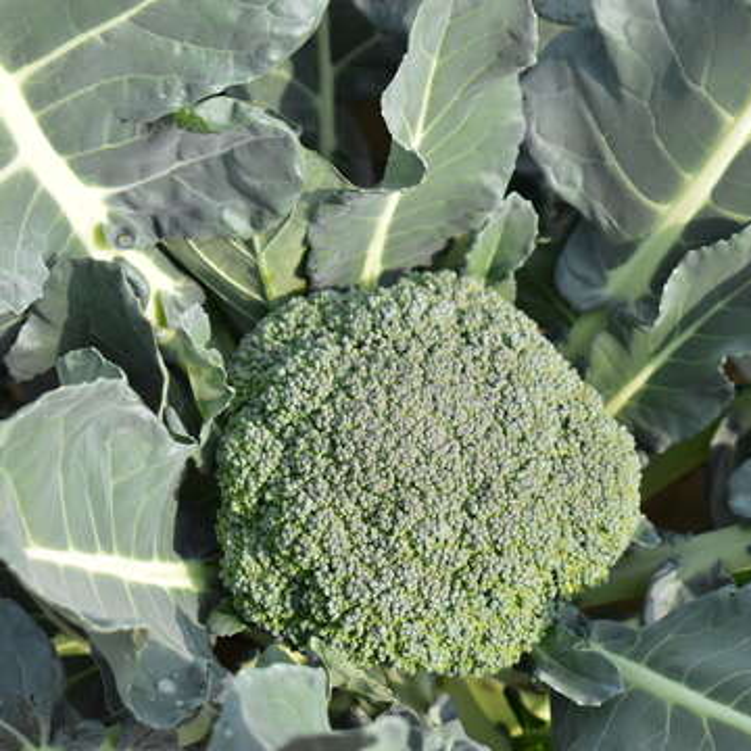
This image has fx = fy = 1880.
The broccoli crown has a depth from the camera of 593 mm.
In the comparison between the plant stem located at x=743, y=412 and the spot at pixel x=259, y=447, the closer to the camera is the spot at pixel x=259, y=447.
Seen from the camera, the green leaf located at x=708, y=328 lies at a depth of 649 mm.
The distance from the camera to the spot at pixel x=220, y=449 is 615 mm.
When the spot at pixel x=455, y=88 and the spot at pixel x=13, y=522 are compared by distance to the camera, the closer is the spot at pixel x=13, y=522.
